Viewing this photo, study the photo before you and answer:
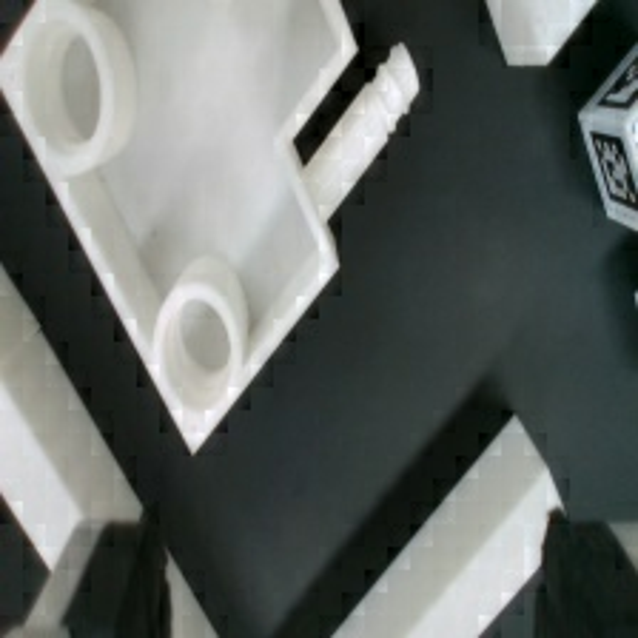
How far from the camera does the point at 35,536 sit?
0.585 feet

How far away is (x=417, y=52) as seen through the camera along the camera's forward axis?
0.183 m

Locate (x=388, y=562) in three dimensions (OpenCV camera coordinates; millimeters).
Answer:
(32, 68, 219)

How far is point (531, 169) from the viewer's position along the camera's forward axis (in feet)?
0.632

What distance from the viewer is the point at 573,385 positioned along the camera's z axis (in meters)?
0.209

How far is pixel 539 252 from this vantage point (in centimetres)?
19.8

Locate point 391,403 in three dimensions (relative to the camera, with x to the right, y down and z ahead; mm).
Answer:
(31, 23, 206)

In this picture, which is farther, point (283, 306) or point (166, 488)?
point (166, 488)

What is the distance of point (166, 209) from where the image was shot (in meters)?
0.186

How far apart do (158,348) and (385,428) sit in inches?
4.00

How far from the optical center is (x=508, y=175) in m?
0.193

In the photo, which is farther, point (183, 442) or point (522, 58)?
point (183, 442)

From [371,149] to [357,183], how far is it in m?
0.020

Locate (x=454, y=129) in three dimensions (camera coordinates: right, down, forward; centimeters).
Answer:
(5.5, -4.3, 18.8)

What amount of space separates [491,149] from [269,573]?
0.149 m

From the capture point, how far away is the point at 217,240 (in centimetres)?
18.9

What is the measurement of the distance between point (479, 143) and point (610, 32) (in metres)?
0.058

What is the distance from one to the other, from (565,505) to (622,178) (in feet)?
0.302

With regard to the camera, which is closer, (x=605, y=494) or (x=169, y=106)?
(x=169, y=106)

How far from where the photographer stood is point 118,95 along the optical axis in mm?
161

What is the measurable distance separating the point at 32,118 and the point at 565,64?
7.97 inches
